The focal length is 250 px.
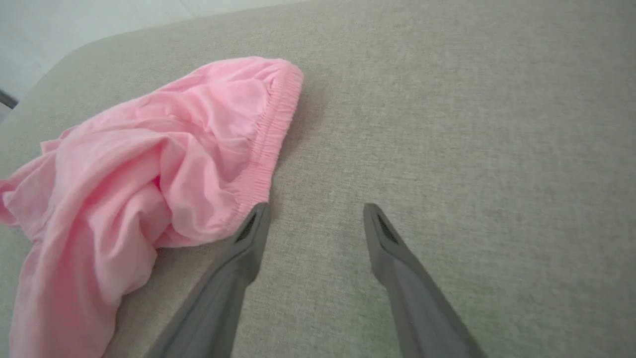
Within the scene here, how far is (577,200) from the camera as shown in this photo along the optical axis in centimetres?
12.2

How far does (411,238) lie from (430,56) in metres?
0.149

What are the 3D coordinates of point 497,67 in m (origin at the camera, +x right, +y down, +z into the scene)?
(0.132, -0.081, 0.174)

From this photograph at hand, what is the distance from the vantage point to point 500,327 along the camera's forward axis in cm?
10.8

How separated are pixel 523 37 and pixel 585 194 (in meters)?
0.138

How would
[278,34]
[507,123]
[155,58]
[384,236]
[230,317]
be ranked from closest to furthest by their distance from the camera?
[230,317], [384,236], [507,123], [278,34], [155,58]

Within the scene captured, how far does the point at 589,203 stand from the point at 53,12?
109.5cm

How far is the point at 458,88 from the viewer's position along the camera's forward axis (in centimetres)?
17.2

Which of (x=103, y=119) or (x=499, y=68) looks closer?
(x=103, y=119)

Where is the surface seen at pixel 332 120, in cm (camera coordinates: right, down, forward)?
(1.2, -4.3, 18.0)

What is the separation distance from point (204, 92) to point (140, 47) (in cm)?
29.2

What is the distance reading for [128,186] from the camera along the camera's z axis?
0.396ft

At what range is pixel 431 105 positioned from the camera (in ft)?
0.555

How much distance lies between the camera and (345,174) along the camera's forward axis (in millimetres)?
157

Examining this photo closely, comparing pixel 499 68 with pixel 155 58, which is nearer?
pixel 499 68

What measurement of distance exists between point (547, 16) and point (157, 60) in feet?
1.338

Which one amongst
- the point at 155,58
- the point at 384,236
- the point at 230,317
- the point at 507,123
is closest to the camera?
the point at 230,317

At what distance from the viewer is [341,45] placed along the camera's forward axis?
0.227m

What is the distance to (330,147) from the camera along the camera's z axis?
169 millimetres

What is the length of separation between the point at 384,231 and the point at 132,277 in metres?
0.131

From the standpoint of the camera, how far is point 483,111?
0.158 m

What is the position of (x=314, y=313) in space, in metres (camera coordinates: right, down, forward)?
(-0.001, 0.072, 0.130)
